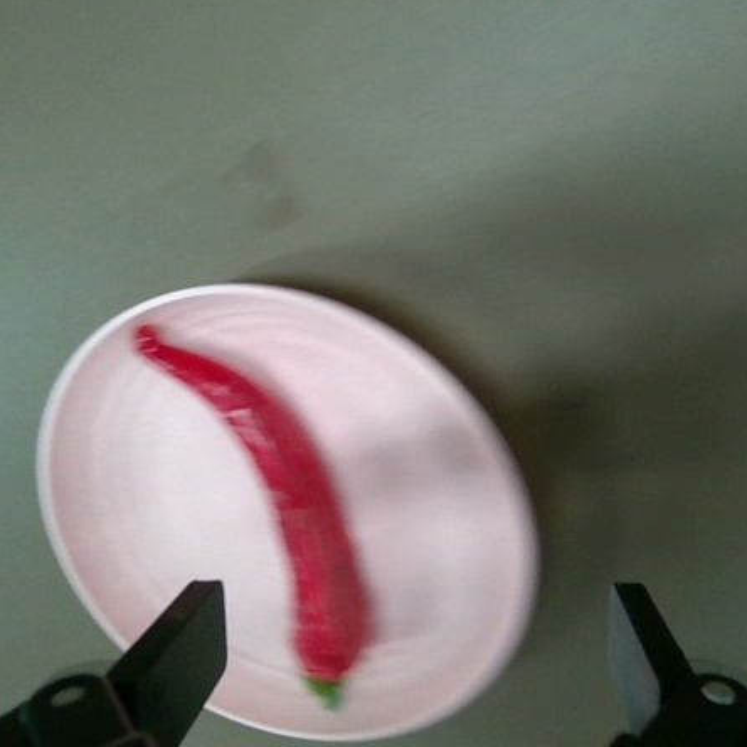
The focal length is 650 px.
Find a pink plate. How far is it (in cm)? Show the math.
Position in the image: (103, 495)
Opposite edges: (72, 358), (506, 663)
Size in pixels = √((506 − 72)² + (663 − 358)²) = 530 px
Real size ≈ 20.2 cm
Depth = focal length × real size / size in pixels = 650 × 20.2 / 530 = 24.8 cm
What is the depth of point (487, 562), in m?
0.248
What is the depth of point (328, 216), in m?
0.237
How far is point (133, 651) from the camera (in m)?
0.118
